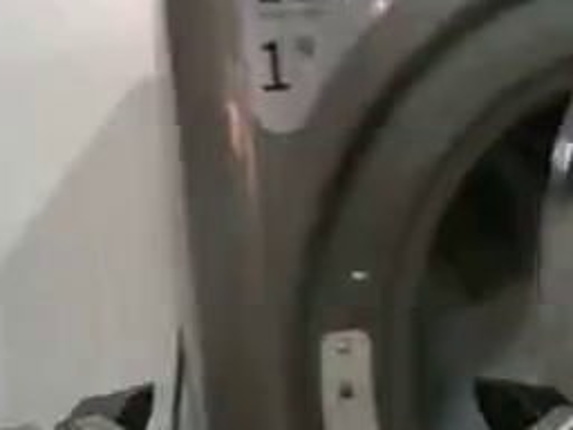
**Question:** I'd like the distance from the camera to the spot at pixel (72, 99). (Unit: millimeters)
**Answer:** 1141 millimeters.

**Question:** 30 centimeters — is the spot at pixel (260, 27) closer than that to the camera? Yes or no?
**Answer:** No.

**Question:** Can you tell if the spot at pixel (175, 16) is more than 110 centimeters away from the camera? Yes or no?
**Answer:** No.

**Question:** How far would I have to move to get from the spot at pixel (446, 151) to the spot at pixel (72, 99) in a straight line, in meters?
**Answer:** 0.787 meters.

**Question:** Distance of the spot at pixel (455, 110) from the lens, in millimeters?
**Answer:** 497 millimeters.

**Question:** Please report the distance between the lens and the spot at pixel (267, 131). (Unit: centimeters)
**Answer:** 46.8 centimeters.

